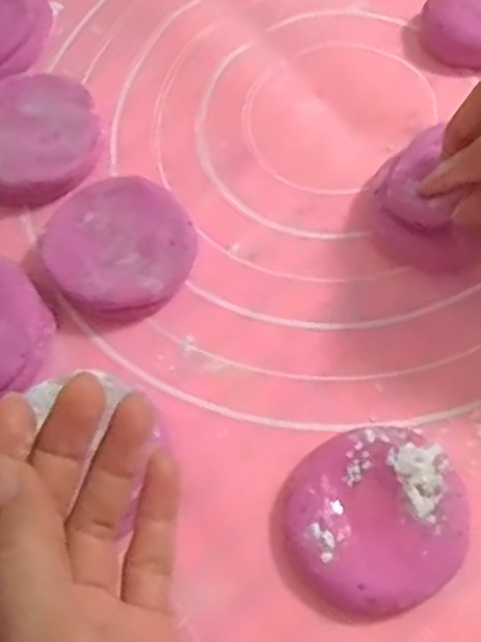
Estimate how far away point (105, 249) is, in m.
0.366
